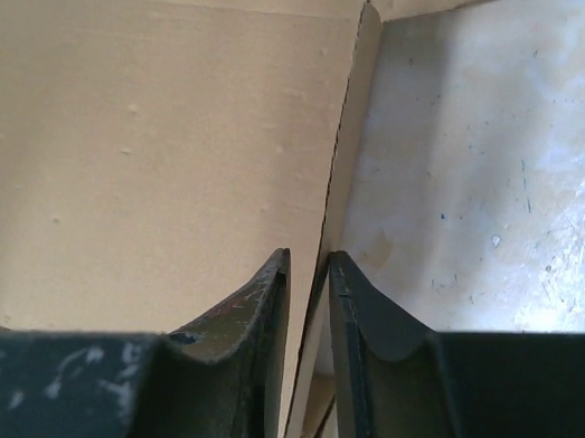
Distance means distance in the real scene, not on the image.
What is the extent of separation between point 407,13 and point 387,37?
14 millimetres

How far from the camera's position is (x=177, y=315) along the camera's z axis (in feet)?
0.714

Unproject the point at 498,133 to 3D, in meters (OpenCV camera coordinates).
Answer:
(0.093, -0.039, 0.191)

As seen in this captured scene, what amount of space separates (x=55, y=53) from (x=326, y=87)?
0.146 metres

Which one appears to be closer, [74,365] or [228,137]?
[74,365]

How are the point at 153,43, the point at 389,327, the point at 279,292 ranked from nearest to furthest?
the point at 389,327, the point at 279,292, the point at 153,43

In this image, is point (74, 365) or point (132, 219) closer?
point (74, 365)

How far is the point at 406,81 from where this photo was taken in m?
0.203

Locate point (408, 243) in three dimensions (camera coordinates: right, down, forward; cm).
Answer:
(5.8, 1.2, 21.7)

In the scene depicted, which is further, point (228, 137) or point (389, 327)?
point (228, 137)

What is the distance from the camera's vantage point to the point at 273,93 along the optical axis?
7.61 inches

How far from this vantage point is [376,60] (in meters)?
0.204

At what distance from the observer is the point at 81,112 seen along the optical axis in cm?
22.6

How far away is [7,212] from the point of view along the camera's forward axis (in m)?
0.246

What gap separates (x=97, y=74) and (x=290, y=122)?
105mm

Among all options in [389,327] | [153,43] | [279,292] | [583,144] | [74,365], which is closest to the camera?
[74,365]

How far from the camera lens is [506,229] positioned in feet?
0.647

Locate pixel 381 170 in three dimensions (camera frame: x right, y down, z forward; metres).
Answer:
(0.045, -0.024, 0.216)

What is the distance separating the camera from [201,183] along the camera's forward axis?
207 mm

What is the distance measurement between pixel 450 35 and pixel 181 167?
0.138 metres

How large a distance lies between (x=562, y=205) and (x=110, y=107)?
8.58 inches

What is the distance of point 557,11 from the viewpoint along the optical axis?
0.173m

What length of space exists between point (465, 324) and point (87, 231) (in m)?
0.197
